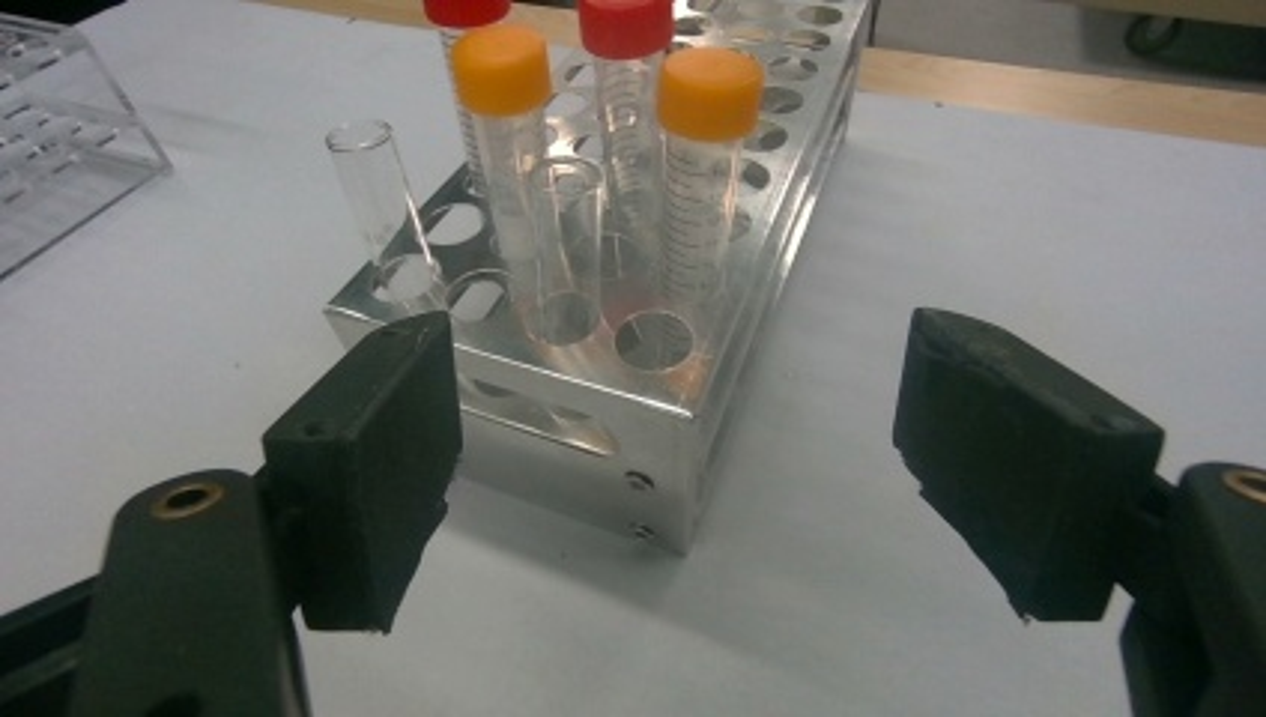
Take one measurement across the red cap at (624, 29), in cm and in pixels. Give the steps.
Actual span ≈ 1.9 cm
Opposite edges: (583, 29), (673, 29)
Apparent span = 673 - 583 = 90 px
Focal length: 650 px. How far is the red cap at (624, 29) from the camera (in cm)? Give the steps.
Distance = focal length × actual span / apparent span = 650 × 1.9 / 90 = 13.7 cm
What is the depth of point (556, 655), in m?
0.178
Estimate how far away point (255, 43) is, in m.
0.444
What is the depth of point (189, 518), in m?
0.065
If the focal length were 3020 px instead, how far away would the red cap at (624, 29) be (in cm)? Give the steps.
Distance = focal length × actual span / apparent span = 3020 × 1.9 / 90 = 63.8 cm
